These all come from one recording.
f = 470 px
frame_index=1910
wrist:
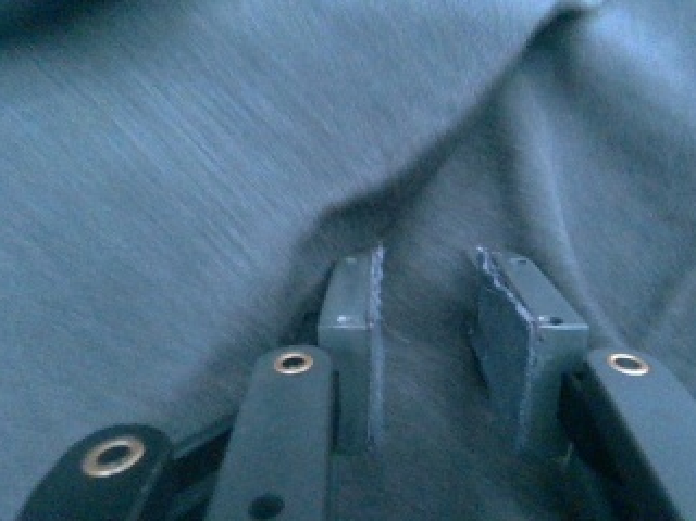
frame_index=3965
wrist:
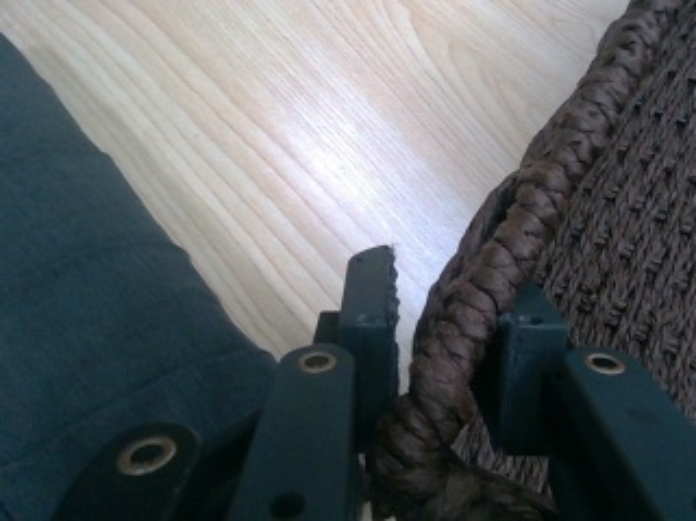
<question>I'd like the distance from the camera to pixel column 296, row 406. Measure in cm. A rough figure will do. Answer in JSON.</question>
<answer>{"estimate_cm": 6}</answer>
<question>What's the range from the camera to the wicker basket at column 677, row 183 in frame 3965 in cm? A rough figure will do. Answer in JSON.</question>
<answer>{"estimate_cm": 19}</answer>
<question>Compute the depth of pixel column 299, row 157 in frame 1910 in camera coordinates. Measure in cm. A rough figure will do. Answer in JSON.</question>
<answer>{"estimate_cm": 11}</answer>
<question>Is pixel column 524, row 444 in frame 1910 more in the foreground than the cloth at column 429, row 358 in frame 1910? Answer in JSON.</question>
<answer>{"estimate": true}</answer>
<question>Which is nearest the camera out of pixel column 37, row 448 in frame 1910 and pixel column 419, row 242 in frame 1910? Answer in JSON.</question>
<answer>{"estimate": "pixel column 37, row 448 in frame 1910"}</answer>
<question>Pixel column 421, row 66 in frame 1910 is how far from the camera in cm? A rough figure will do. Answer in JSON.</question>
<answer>{"estimate_cm": 12}</answer>
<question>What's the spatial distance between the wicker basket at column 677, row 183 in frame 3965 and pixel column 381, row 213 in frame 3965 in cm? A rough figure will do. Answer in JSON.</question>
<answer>{"estimate_cm": 13}</answer>
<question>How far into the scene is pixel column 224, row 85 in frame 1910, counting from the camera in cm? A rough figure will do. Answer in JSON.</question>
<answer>{"estimate_cm": 12}</answer>
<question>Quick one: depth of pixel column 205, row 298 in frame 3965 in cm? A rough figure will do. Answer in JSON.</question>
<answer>{"estimate_cm": 17}</answer>
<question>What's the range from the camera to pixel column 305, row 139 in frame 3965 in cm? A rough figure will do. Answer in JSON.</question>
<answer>{"estimate_cm": 23}</answer>
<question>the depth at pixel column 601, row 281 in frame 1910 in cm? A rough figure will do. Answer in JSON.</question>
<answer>{"estimate_cm": 12}</answer>
